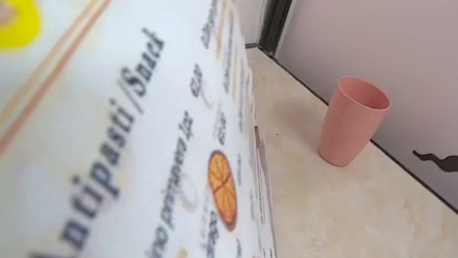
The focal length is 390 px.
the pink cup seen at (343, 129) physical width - 2.7 in
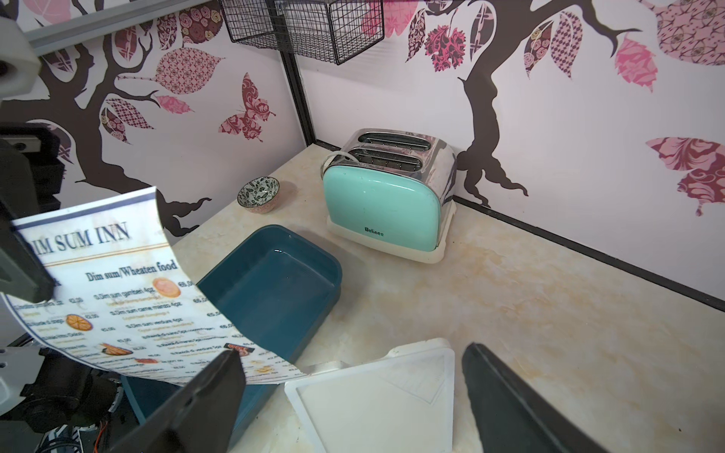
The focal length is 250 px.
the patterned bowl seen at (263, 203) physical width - 4.0 in
